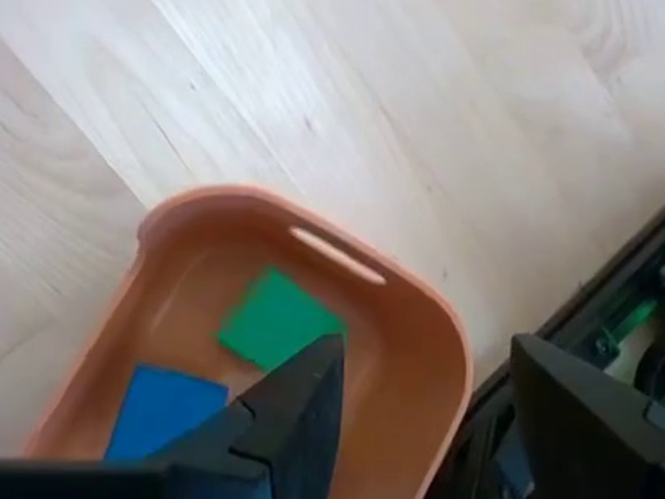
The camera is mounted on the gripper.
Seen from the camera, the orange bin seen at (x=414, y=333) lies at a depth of 18.2 centimetres.
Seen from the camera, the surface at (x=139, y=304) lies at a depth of 18.3 centimetres.
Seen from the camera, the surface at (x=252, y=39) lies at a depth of 19.7 centimetres.
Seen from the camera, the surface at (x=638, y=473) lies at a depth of 5.7 centimetres.
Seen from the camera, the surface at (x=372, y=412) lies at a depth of 19.6 centimetres.
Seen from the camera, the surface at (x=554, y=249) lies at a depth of 22.3 centimetres.
